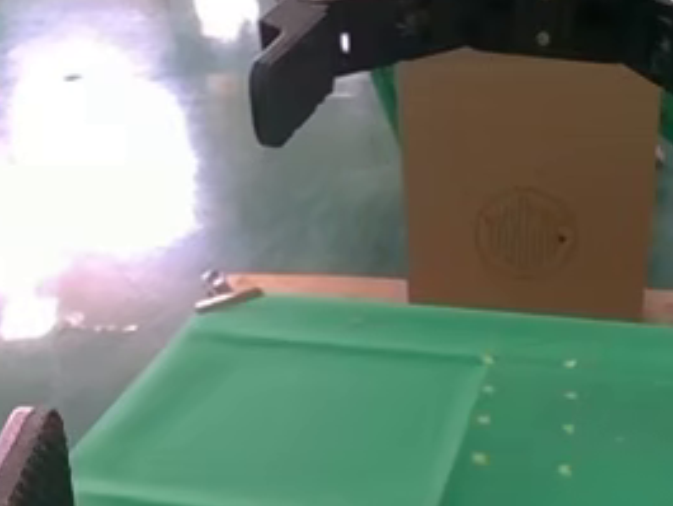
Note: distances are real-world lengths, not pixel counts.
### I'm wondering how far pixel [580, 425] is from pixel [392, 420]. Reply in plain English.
Somewhere around 16.1 centimeters.

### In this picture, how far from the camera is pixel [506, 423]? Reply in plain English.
It's roughly 94.0 centimeters from the lens.

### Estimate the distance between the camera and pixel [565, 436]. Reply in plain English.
92.4 centimeters or so.

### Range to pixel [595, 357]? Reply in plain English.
About 103.4 centimeters from the camera.

